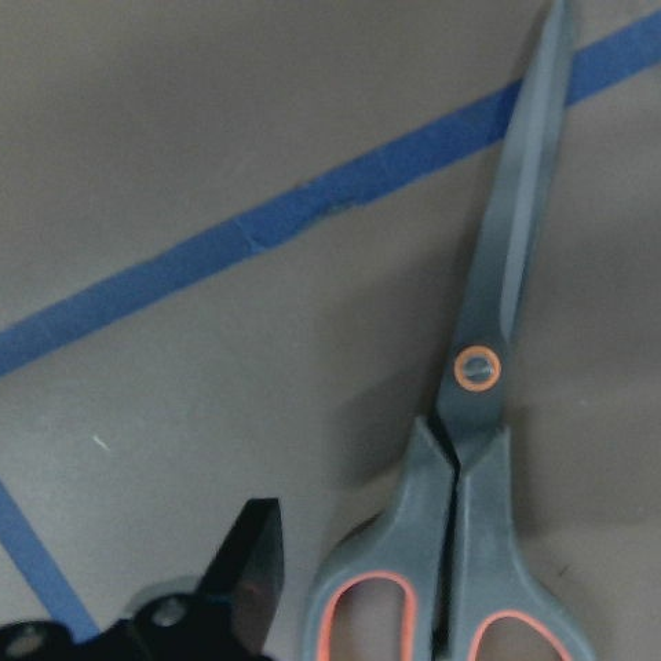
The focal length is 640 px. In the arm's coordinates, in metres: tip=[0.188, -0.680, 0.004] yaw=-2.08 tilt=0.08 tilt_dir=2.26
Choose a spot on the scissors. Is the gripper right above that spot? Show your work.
Scissors: pixel (444, 540)
Spot straight below the gripper: (471, 555)
Offset right in the picture ≈ -0.007 m
Offset up in the picture ≈ 0.002 m
Picture right, in the arm's axes = (cos(yaw), sin(yaw)) = (cos(-2.08), sin(-2.08)) = (-0.487, -0.873)
Picture up, in the arm's axes = (-sin(yaw), cos(yaw)) = (0.873, -0.487)
Move = offset right · picture right + offset up · picture up = -0.007 · (-0.487, -0.873) + 0.002 · (0.873, -0.487) = (0.005, 0.005) m
New position = tip + move = (0.188, -0.680) + (0.005, 0.005) = (0.193, -0.675) m
Length of the move = √(0.005² + 0.005²) = 0.007 m
Lined up (within 0.02 m)? 0.007 < 0.02, so yes
